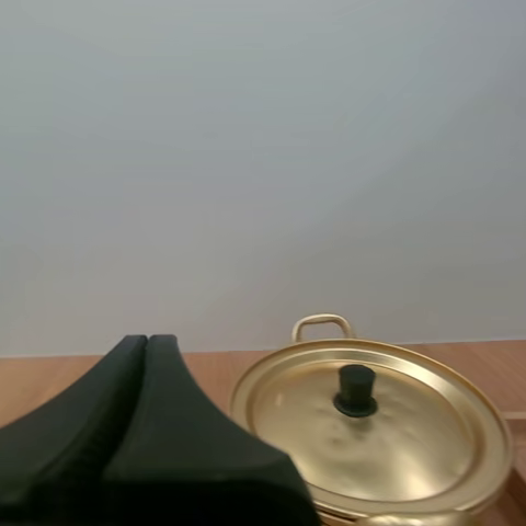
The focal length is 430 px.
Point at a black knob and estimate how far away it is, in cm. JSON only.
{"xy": [354, 400], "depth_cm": 27.2}
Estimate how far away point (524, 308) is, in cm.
46.4
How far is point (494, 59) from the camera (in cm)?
38.3
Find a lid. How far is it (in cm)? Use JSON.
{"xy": [384, 430], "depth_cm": 25.9}
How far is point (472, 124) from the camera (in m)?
0.41
